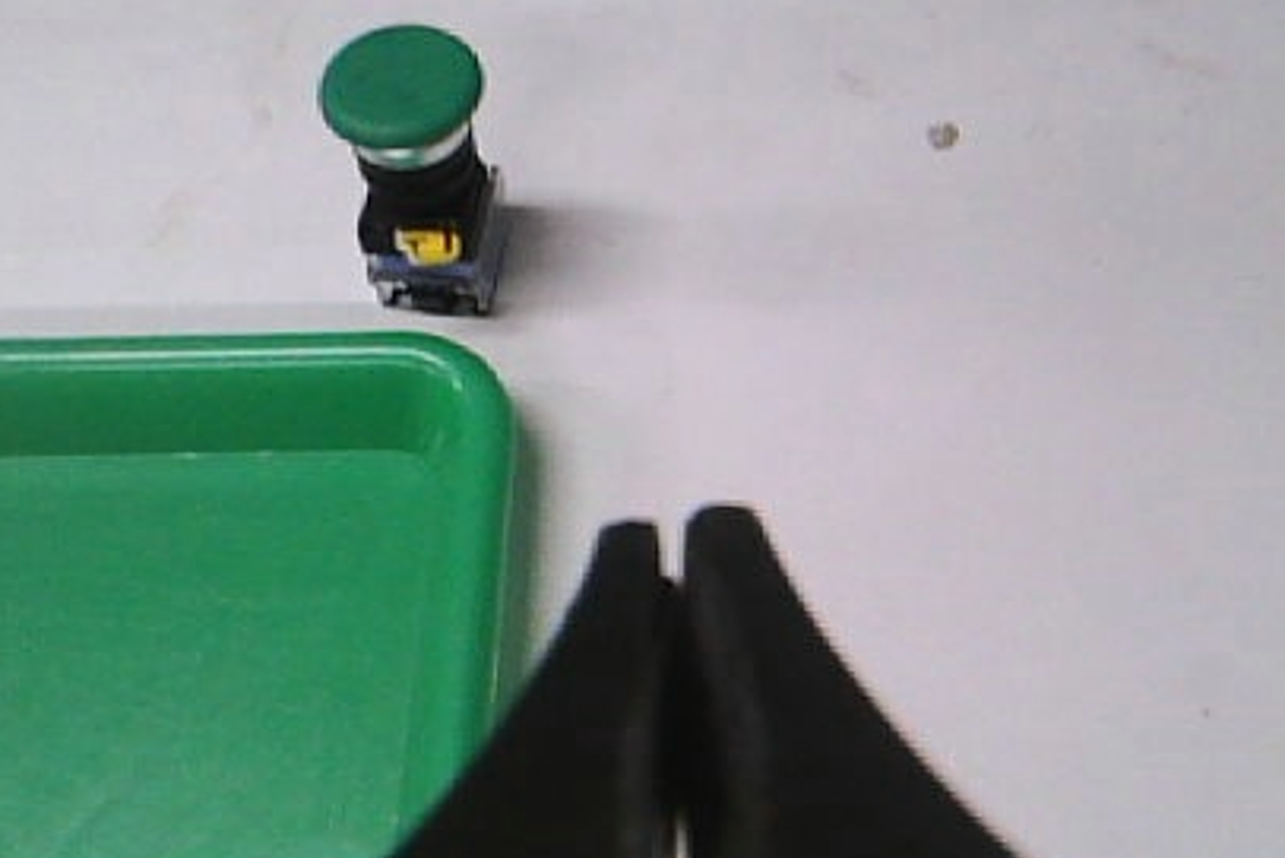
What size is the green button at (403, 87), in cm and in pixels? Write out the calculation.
Actual span ≈ 3.7 cm
Edges: (321, 87), (482, 87)
Span in the image = 482 - 321 = 161 px
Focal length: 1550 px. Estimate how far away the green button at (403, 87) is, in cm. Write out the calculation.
Depth = focal length · actual span / span in the image = 1550 · 3.7 / 161 = 35.6 cm
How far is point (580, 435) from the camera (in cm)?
38.6
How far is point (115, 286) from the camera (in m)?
0.415
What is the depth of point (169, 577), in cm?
36.5
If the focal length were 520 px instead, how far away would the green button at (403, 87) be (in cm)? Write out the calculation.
Depth = focal length · actual span / span in the image = 520 · 3.7 / 161 = 12.0 cm
